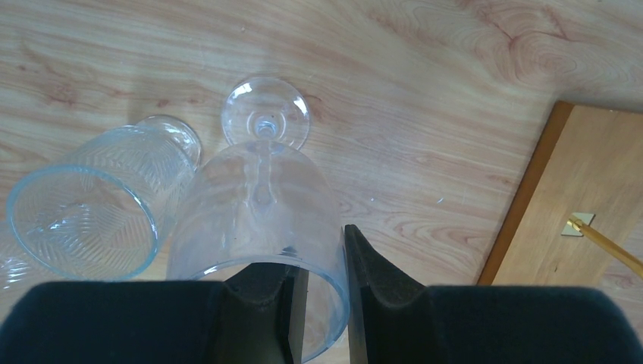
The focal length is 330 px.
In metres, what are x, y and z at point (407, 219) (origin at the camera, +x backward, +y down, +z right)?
(-0.308, 0.032, 0.075)

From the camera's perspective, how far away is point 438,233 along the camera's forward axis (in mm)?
318

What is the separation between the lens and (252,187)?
12.0 cm

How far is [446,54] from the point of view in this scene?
0.24m

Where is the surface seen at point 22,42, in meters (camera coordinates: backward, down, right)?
(-0.216, -0.096, -0.204)

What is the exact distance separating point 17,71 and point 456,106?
32.1 centimetres

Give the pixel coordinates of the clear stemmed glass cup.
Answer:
(258, 205)

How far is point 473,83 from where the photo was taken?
10.08 inches

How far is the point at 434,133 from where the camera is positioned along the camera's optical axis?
272 millimetres

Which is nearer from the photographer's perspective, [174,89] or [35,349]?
[35,349]

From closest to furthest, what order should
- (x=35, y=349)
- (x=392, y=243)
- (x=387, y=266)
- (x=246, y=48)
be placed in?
(x=35, y=349)
(x=387, y=266)
(x=246, y=48)
(x=392, y=243)

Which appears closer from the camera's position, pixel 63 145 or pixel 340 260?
pixel 340 260

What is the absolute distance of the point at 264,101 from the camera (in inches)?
9.77

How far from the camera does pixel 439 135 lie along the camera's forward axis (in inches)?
10.76

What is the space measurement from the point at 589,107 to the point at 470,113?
0.09 metres

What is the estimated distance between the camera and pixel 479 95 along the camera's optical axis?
26.1cm

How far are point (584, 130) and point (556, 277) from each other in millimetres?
160

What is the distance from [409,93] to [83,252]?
23.8 cm
